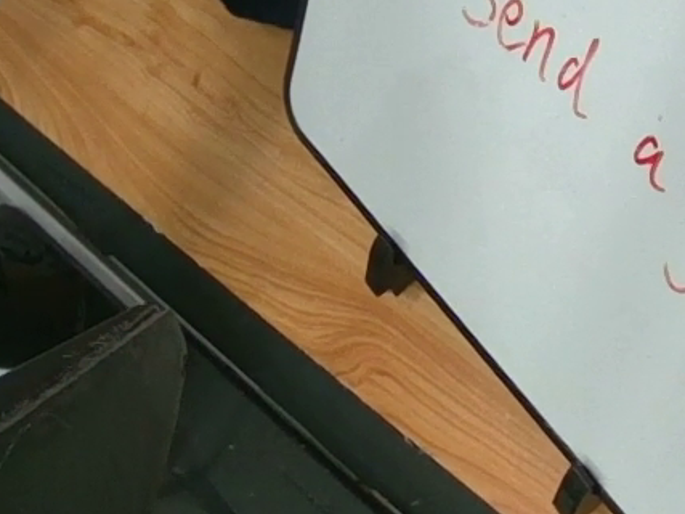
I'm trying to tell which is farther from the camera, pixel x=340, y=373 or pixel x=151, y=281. Pixel x=151, y=281
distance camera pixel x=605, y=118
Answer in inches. 14.6 inches
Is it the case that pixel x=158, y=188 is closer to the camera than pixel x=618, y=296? Nope
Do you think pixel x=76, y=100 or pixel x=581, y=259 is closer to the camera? Pixel x=581, y=259
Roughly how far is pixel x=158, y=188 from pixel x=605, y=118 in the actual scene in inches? 13.9 inches
